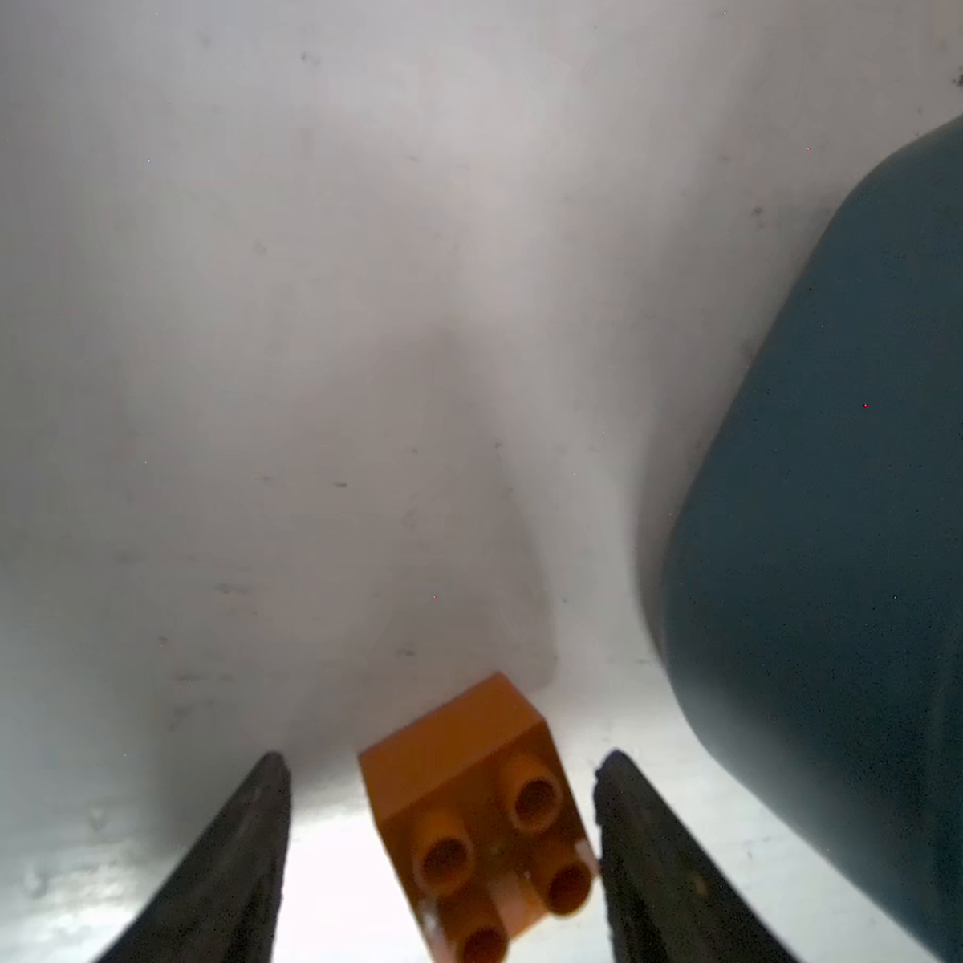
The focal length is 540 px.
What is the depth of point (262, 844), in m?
0.080
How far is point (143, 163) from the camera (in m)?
0.086
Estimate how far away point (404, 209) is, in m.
0.098
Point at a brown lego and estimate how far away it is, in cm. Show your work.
Position in the image: (478, 820)
Edges: (393, 864), (568, 787)
Size in the image = sqrt((568 - 393)**2 + (864 - 787)**2) = 191 px
Physical size ~ 3.0 cm
Distance from the camera = focal length * physical size / size in the image = 540 * 3.0 / 191 = 8.5 cm
